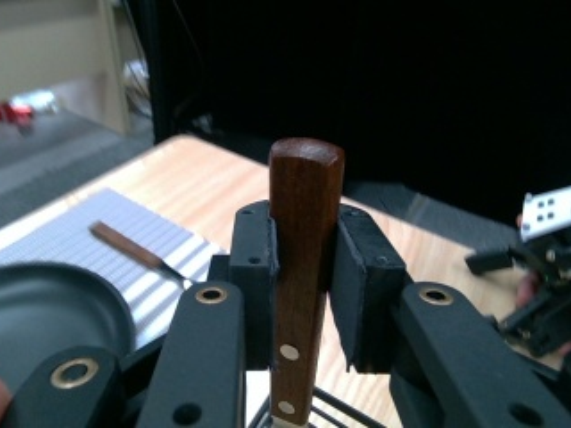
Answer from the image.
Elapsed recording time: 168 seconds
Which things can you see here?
I can see a black gripper, a riveted wooden handle, a dark round dish, a striped cloth, a utensil with a wooden handle, a light wood table and part of another black device.

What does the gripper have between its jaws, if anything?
It is holding a brown wooden handle with metal rivets.

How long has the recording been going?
The recording has been going for 168 seconds.

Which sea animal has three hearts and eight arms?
An octopus

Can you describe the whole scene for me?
A black gripper is holding up a brown wooden handle above a light wood table. To the left are a dark round dish and a striped cloth with another wooden-handled utensil on it. Part of another black device with a white dotted piece shows at the right, and the background is mostly dark.

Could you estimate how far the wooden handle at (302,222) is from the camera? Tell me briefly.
I'd say 92mm.

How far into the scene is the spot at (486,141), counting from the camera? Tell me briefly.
That's 942mm.

